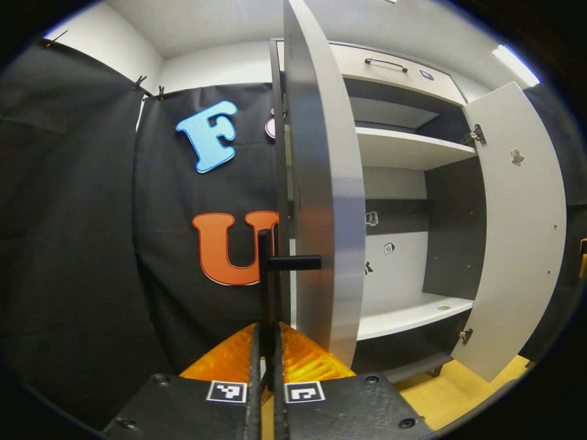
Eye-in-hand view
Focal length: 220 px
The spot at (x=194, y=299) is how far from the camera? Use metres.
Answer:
Around 0.650 m
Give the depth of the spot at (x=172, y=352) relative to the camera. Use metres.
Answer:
Around 0.610 m
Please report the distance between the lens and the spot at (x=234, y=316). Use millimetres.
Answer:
Around 659 mm
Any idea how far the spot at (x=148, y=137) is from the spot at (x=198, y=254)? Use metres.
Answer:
Around 0.575 m
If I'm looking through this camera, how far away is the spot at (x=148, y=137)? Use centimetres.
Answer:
Around 67.5 cm
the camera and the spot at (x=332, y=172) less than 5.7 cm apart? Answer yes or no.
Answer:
No
